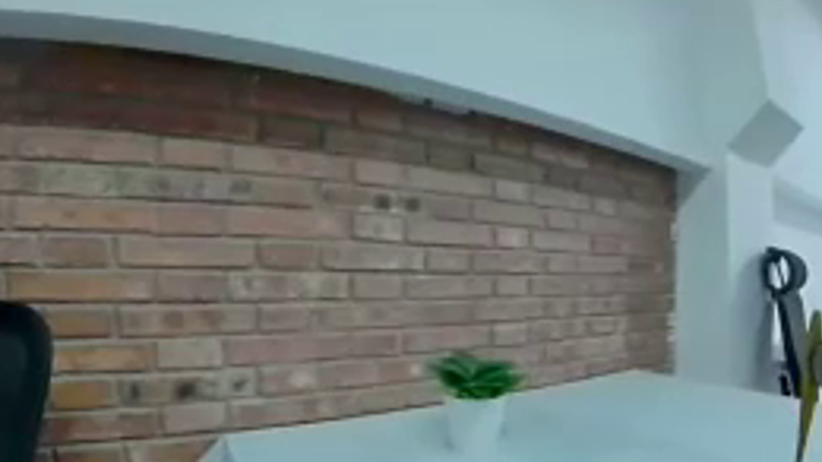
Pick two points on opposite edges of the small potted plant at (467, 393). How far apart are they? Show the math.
Real span ≈ 13.8 cm
Opposite edges: (449, 436), (482, 360)
Apparent span = √((482 − 449)² + (436 − 360)²) = 83 px
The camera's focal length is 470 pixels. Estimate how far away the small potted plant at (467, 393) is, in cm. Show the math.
Depth = focal length × real span / apparent span = 470 × 13.8 / 83 = 78.1 cm
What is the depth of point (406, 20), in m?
0.84
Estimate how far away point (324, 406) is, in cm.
89.5
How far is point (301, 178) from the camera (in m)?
0.88
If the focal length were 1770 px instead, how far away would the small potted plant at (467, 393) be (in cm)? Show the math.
Depth = focal length × real span / apparent span = 1770 × 13.8 / 83 = 294.3 cm
